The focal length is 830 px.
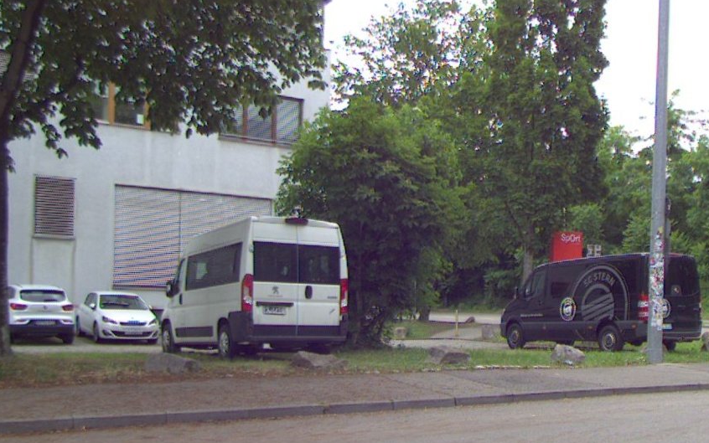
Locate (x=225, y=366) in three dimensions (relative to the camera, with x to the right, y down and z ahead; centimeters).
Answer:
(-198, 214, 1264)

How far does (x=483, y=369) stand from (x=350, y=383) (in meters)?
2.95

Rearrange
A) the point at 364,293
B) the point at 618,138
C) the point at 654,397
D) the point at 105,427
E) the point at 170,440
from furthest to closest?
the point at 618,138 → the point at 364,293 → the point at 654,397 → the point at 105,427 → the point at 170,440

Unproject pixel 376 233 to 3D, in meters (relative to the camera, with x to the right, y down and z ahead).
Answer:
(0.49, 0.25, 17.91)

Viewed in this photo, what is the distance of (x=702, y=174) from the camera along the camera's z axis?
5173 centimetres

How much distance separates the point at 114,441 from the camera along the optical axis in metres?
7.91

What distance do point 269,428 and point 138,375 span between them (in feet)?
11.8

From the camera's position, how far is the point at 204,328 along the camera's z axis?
15.7 m

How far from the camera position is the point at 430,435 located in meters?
8.43

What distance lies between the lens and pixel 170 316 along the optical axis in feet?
56.3

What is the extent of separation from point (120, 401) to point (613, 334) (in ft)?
41.8

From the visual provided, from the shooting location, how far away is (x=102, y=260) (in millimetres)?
28631

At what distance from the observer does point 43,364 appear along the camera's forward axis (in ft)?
39.0

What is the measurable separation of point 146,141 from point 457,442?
23697mm

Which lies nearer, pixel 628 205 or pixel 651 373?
pixel 651 373

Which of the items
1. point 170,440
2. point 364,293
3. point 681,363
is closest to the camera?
point 170,440

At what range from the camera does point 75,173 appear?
28.5 m

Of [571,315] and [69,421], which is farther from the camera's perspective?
[571,315]

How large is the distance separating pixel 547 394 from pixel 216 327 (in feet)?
20.0

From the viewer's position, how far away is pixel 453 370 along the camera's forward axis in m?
13.4

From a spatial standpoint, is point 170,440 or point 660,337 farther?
point 660,337

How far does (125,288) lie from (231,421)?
17.7 meters

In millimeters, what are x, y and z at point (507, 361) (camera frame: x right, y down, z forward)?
(2827, 2474, 14904)
